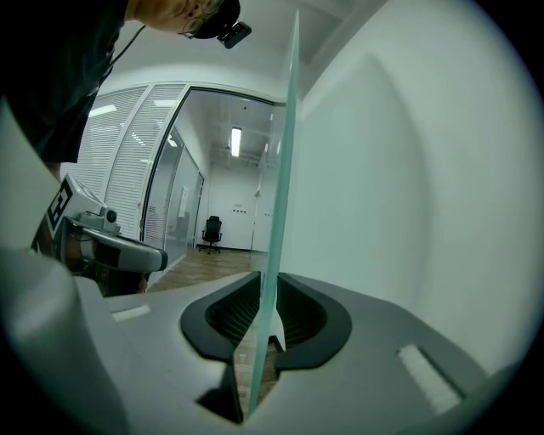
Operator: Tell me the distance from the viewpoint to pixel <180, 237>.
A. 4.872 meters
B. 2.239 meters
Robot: B.
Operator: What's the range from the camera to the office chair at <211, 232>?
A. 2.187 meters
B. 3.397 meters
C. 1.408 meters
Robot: B.
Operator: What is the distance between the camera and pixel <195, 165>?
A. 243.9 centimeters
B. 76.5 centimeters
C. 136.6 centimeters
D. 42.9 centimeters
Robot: A.
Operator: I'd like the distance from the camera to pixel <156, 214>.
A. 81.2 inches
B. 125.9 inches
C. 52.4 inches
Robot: C.
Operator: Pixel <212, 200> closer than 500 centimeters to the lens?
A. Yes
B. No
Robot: A.
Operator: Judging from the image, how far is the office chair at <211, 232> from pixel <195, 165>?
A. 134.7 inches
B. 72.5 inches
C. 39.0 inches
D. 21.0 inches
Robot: B.
